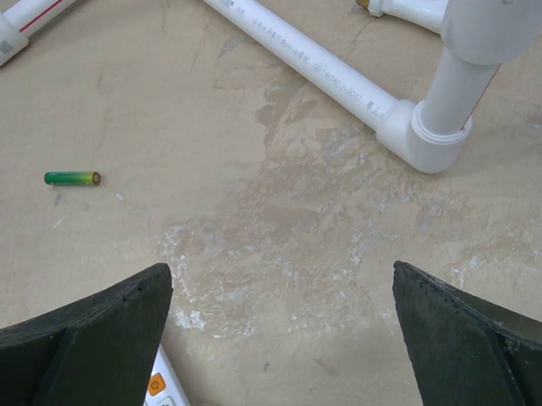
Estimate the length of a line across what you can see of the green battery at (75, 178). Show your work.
Real span ≈ 4.6 cm
Endpoints: (44, 178), (101, 178)
Span in pixels = 101 − 44 = 57 px
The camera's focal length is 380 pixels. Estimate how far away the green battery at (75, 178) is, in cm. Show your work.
Distance from the camera = focal length × real span / span in pixels = 380 × 4.6 / 57 = 30.7 cm
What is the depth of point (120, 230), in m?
0.27
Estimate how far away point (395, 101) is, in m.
0.24
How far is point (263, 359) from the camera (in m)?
0.23
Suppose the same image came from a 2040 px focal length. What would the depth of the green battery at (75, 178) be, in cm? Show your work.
Distance from the camera = focal length × real span / span in pixels = 2040 × 4.6 / 57 = 164.6 cm
